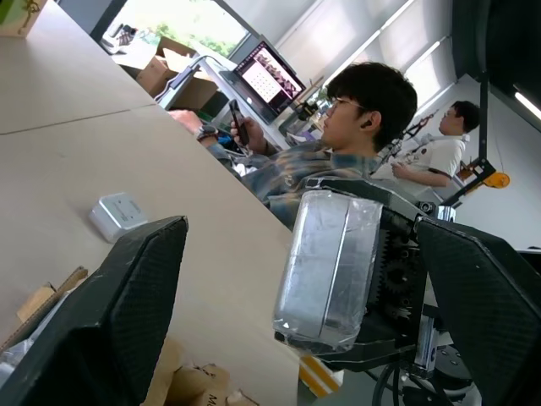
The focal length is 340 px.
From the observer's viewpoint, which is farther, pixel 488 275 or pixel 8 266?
pixel 8 266

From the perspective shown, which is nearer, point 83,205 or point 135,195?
point 83,205

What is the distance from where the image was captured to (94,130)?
39.4 centimetres

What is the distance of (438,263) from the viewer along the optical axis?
91 mm

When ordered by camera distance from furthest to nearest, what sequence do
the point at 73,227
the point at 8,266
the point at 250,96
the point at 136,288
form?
the point at 250,96, the point at 73,227, the point at 8,266, the point at 136,288

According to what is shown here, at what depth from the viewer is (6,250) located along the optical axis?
0.226 metres

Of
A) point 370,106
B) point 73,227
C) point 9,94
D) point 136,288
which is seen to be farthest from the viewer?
point 370,106

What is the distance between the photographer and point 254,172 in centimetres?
87.8

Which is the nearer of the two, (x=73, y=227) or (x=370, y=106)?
(x=73, y=227)

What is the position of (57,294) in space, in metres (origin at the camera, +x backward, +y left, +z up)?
(-0.197, 0.128, -0.054)

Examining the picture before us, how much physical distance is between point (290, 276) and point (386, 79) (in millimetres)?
870

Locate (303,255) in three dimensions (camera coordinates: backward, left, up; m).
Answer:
(-0.098, -0.009, -0.015)

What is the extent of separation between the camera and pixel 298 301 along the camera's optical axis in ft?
0.306

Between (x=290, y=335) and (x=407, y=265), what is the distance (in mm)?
70

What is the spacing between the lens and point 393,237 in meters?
0.142

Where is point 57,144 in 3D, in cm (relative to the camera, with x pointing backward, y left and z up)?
(-33.3, 21.8, 6.1)

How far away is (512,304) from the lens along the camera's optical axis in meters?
0.063

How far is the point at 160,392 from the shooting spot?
0.651 feet

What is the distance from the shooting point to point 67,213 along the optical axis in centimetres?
28.7

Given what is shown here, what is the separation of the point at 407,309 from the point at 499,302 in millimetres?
74

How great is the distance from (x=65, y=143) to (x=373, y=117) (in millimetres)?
718

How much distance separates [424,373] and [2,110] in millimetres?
396

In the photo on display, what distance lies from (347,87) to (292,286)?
85.6cm
